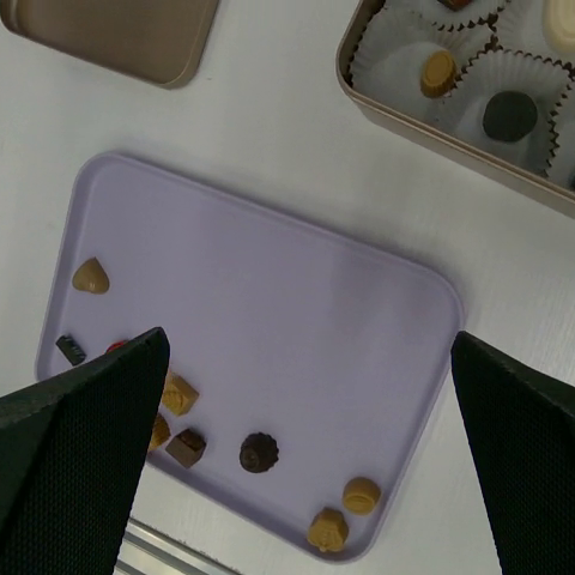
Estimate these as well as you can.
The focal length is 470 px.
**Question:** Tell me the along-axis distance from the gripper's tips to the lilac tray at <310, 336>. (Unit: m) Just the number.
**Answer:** 0.100

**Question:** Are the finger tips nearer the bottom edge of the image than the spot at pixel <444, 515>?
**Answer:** no

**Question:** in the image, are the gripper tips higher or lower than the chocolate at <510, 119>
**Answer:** lower

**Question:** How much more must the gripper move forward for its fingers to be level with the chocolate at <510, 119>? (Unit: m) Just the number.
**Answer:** 0.160

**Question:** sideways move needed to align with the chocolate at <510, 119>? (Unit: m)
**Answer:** right: 0.111

